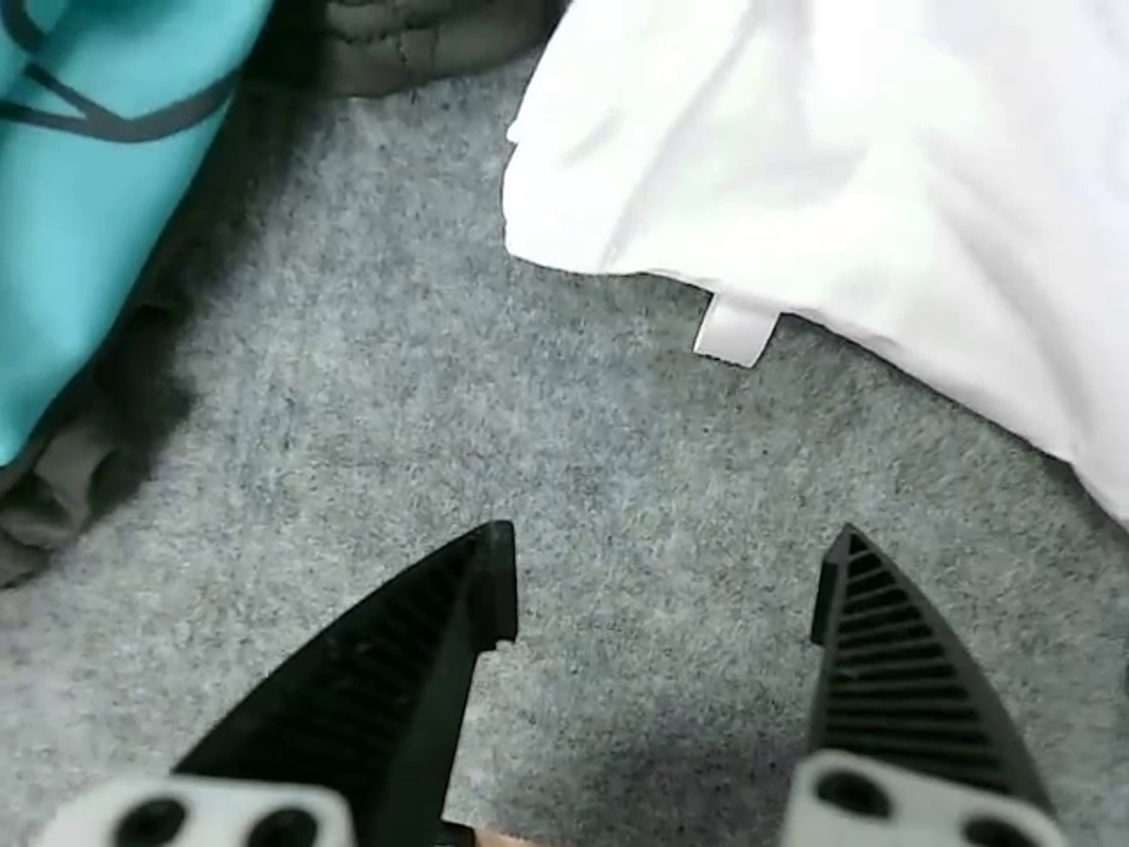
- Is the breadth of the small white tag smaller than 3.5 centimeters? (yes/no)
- yes
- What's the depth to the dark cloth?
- roughly 15 centimeters
